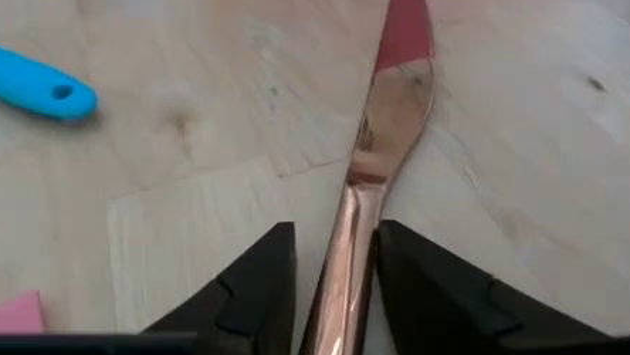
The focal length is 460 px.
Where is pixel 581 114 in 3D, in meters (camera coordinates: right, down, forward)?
(0.077, -0.018, 0.136)

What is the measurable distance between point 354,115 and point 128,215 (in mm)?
67

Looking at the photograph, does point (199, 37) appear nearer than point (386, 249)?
No

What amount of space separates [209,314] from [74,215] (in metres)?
0.06

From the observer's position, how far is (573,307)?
0.10m

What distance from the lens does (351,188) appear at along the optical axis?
112 mm

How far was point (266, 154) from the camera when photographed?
123 millimetres

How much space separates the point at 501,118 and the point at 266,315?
0.10 metres

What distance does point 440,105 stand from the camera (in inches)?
5.37

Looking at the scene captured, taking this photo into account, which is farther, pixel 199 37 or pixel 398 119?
pixel 199 37

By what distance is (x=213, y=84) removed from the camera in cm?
13.7

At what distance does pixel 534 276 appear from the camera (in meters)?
0.11

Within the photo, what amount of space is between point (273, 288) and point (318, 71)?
8.7 cm

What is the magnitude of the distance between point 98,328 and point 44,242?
26 millimetres

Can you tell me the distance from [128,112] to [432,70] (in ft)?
0.29

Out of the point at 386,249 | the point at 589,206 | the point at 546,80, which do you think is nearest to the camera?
the point at 386,249

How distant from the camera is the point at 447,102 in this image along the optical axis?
0.449ft

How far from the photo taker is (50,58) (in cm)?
14.0

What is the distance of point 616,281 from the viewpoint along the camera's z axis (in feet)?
0.35

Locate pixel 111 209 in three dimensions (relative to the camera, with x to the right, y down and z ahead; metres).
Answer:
(-0.050, 0.008, 0.110)

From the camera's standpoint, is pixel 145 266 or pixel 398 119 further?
pixel 398 119

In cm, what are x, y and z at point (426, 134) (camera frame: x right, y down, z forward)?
(3.1, -1.2, 13.0)

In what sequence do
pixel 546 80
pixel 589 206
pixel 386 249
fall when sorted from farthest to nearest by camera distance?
pixel 546 80
pixel 589 206
pixel 386 249
